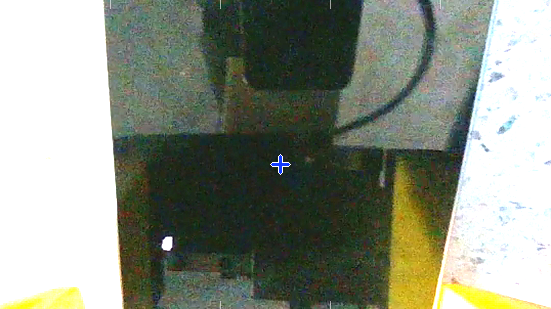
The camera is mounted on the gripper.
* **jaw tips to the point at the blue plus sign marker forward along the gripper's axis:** 0.012 metres
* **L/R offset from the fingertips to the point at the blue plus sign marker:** 0.005 metres to the right
